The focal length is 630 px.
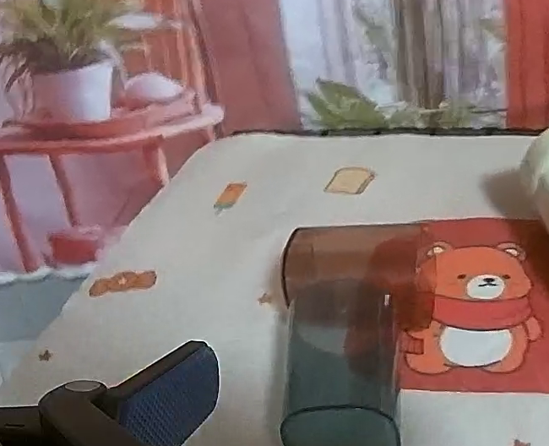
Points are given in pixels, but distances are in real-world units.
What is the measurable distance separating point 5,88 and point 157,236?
1.673ft

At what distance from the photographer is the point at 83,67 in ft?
2.858

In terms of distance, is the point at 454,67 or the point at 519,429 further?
the point at 454,67

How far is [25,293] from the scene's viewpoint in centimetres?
116.4

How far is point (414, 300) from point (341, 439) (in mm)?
109

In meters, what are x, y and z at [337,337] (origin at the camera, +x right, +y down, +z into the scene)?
(0.033, 0.063, 0.342)

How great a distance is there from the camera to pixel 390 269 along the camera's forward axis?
377 mm

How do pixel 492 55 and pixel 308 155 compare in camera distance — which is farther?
pixel 492 55

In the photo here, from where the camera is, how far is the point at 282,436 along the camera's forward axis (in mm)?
319

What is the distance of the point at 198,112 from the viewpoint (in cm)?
88.9

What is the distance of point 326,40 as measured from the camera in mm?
798

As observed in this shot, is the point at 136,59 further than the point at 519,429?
Yes

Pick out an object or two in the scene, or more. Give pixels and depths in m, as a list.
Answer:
- teal cup (341, 386): 0.311 m
- brown translucent cup (359, 267): 0.384 m

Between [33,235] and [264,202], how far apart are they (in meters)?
0.646

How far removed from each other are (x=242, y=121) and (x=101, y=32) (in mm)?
241

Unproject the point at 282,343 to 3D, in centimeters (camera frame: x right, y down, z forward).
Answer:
(0.4, 8.2, 43.0)

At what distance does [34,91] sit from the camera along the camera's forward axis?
90.8 cm

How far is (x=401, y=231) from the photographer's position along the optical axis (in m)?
0.394
